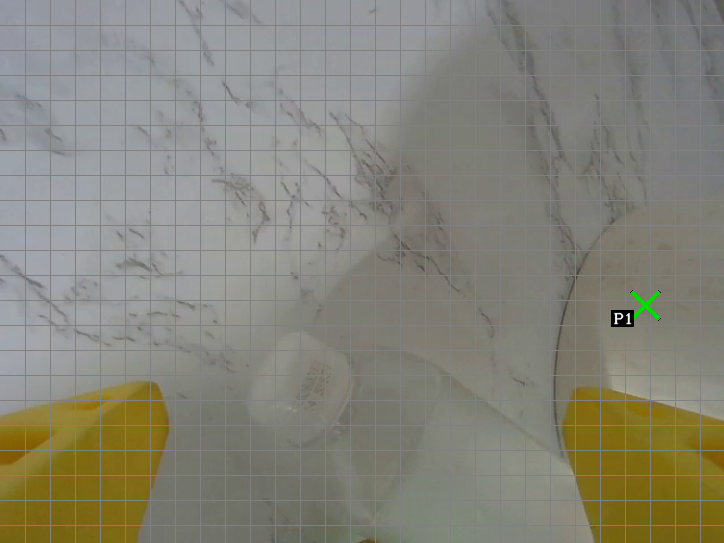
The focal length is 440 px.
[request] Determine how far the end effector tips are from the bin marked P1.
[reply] Around 184 millimetres
